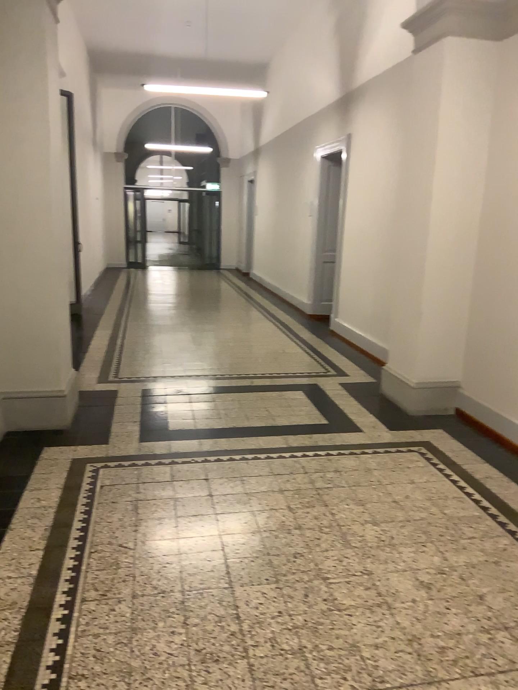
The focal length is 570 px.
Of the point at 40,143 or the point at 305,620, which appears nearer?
the point at 305,620

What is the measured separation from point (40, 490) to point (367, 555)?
5.81ft

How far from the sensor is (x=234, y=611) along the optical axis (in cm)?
223

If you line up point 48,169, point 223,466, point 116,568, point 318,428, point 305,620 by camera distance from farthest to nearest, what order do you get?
1. point 318,428
2. point 48,169
3. point 223,466
4. point 116,568
5. point 305,620

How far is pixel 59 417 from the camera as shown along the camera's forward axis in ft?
13.3

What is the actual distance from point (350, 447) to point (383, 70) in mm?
3199

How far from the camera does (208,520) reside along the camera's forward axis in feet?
9.46

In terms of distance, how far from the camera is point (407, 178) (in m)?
4.59

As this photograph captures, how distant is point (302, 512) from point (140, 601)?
1010mm

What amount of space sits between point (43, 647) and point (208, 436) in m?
2.03

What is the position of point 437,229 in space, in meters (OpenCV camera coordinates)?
(1.37, -0.83, 4.37)

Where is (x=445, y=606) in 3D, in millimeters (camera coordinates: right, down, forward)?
(750, 1079, 2291)

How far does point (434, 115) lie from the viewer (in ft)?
14.1

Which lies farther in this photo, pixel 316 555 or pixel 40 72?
pixel 40 72

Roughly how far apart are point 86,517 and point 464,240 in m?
3.24

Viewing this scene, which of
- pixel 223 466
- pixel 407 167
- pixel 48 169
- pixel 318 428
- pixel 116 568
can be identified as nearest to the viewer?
pixel 116 568

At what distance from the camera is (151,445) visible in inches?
149

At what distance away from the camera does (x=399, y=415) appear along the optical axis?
450 centimetres

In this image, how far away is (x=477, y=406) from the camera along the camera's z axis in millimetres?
4238

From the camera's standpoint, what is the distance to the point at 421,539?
9.06 ft

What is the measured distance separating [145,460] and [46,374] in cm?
105

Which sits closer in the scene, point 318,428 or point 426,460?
point 426,460

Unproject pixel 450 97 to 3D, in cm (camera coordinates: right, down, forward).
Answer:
(140, -175, 416)
